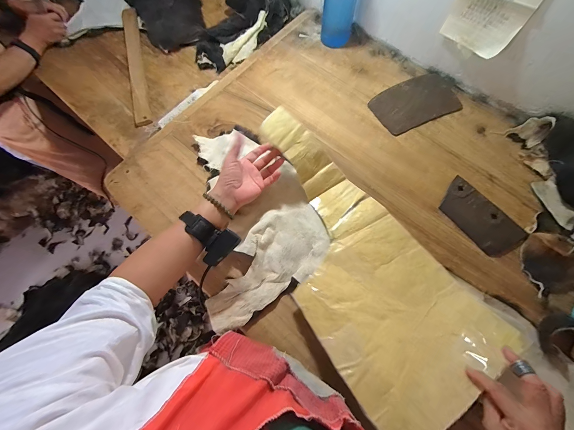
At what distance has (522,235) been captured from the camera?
506 millimetres

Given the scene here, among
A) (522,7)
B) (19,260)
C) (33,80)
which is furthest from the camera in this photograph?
(19,260)

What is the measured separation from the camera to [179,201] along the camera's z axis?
582 millimetres

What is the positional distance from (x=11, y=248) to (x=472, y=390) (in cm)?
239.0

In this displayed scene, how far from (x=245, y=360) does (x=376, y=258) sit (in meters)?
0.306

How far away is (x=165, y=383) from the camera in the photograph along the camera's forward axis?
0.257 metres

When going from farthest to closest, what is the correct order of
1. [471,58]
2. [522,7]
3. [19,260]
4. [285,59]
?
[19,260] > [285,59] > [471,58] > [522,7]

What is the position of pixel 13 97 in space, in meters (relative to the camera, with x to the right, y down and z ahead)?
(-0.865, -0.372, 0.794)

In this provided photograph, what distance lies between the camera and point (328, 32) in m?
0.686

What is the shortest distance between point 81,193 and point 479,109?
85.29 inches

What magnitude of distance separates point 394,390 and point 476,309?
8.11 inches

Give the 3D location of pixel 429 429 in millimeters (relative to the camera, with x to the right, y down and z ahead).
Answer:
(192, 288, 337)

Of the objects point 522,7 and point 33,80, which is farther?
point 33,80

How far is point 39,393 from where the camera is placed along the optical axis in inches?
7.65

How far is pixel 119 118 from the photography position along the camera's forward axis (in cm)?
71.6

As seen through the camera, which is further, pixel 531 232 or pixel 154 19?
pixel 154 19

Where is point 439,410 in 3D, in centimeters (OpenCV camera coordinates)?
(21.3, 27.4, 35.1)

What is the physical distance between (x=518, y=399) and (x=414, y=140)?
501 mm

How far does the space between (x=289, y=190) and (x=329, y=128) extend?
0.646 feet

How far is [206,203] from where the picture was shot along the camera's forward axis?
0.450 m

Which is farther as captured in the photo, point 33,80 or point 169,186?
point 33,80

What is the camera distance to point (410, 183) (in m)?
0.568

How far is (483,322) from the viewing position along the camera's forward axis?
1.371 feet
